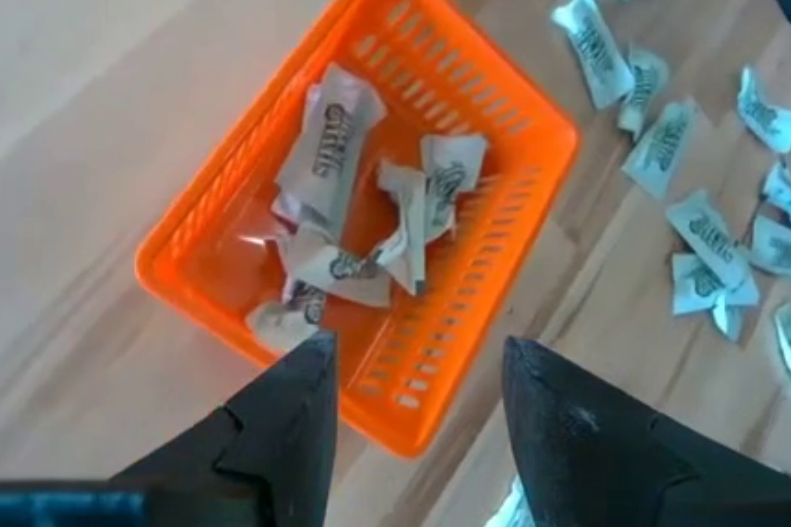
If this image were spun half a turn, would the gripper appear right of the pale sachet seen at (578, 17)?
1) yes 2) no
1
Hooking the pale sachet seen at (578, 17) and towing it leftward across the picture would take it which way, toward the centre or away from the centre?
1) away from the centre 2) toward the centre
2
